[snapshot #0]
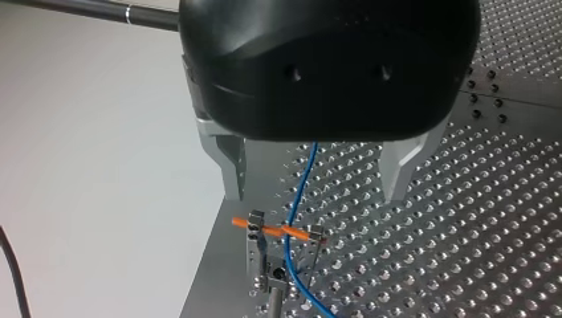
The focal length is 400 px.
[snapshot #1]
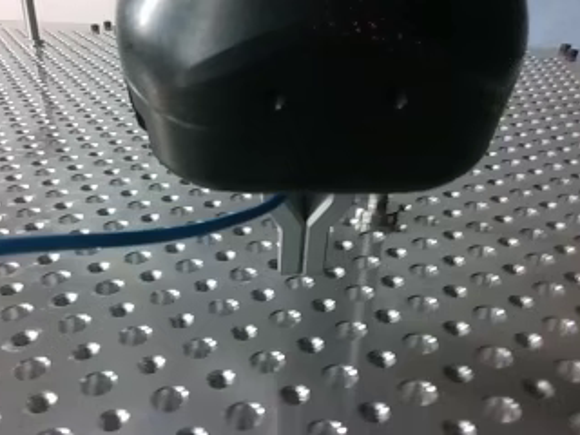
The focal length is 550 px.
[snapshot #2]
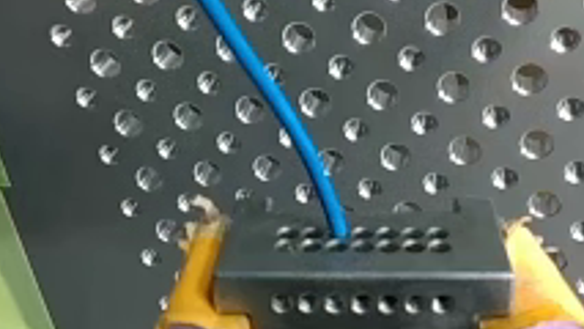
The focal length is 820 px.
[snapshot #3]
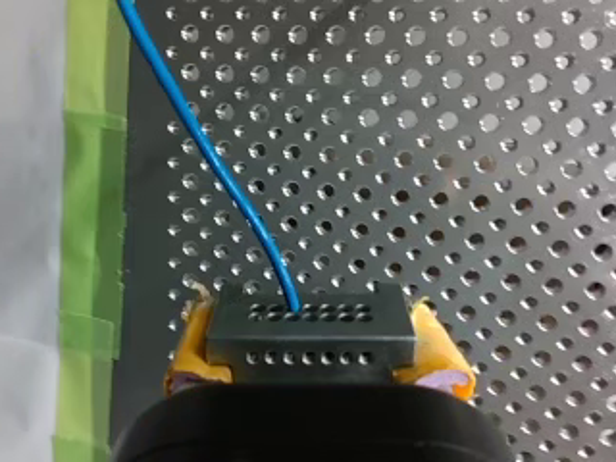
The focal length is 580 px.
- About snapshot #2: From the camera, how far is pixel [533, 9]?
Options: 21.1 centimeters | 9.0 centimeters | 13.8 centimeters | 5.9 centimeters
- 21.1 centimeters
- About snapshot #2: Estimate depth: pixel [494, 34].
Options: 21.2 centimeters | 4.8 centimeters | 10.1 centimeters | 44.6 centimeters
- 21.2 centimeters
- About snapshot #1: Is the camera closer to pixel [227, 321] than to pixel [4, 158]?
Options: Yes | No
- Yes
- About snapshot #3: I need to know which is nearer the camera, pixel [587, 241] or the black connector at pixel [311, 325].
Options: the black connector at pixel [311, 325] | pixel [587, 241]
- the black connector at pixel [311, 325]
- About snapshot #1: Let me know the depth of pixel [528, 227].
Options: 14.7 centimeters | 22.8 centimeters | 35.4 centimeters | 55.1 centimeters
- 22.8 centimeters
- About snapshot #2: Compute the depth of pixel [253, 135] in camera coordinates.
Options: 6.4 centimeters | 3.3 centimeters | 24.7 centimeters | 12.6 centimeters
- 24.7 centimeters
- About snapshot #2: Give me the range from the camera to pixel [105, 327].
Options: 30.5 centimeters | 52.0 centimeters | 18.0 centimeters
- 30.5 centimeters
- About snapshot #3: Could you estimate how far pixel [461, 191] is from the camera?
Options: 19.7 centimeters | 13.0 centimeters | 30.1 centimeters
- 30.1 centimeters
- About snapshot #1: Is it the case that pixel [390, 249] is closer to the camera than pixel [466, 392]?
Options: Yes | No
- No
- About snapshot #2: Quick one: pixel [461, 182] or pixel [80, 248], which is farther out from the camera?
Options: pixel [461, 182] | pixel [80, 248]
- pixel [80, 248]
